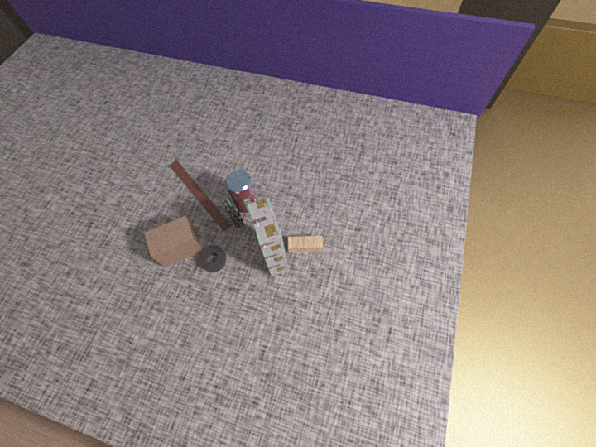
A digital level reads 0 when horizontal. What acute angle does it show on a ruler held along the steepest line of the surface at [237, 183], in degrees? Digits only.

0

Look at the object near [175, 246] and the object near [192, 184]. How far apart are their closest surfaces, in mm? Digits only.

56

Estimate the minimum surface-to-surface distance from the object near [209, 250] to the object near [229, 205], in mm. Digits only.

72

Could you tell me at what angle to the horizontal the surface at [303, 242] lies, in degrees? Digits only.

0

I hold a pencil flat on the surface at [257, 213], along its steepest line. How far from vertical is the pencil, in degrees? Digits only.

90

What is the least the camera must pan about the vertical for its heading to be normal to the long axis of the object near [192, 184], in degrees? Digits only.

50

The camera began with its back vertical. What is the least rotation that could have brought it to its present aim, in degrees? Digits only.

63

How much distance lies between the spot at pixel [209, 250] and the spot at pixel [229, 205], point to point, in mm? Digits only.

131

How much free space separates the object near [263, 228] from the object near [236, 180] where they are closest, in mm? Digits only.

111

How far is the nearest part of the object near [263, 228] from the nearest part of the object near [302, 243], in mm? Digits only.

16

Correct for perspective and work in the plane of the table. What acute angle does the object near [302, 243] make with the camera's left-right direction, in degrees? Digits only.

1

